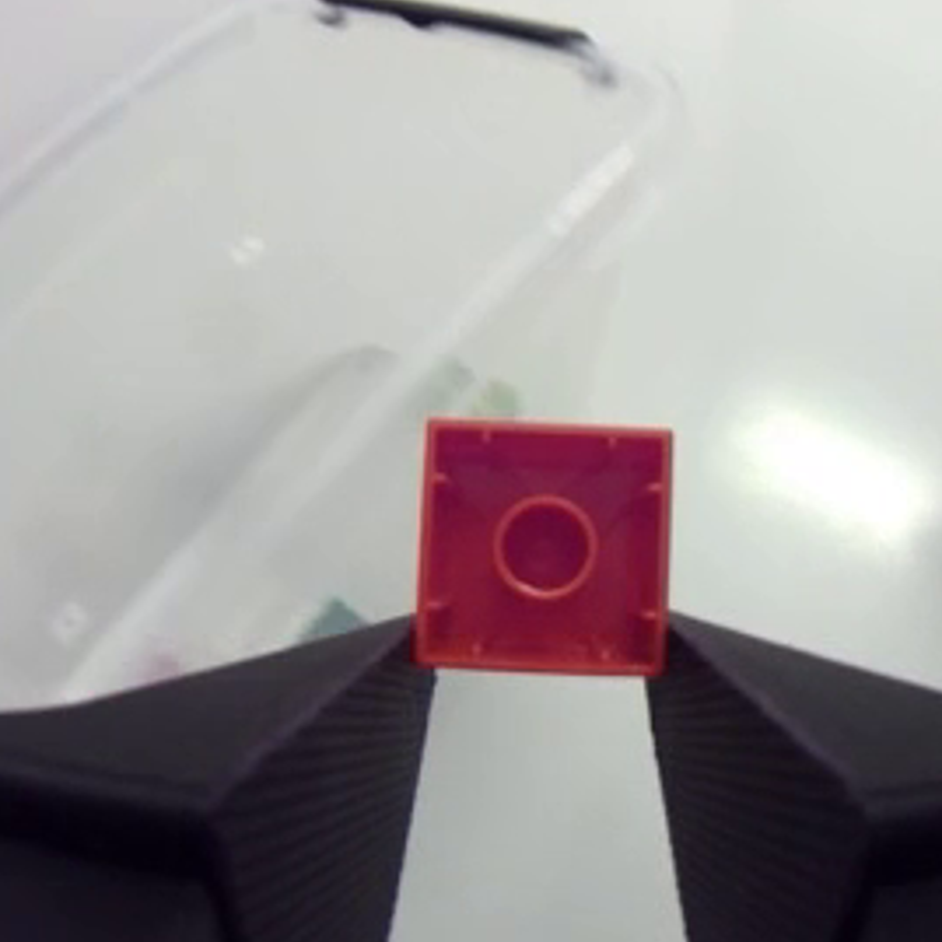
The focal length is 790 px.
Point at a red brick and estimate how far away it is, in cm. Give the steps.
Pixel: (544, 551)
Edge pixels: (537, 671), (550, 426)
Size in pixels = √((550 - 537)² + (671 - 426)²) = 245 px
Real size ≈ 3.2 cm
Distance = focal length · real size / size in pixels = 790 · 3.2 / 245 = 10.3 cm
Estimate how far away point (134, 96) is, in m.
0.23
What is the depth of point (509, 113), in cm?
23.4
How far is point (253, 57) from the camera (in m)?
0.26
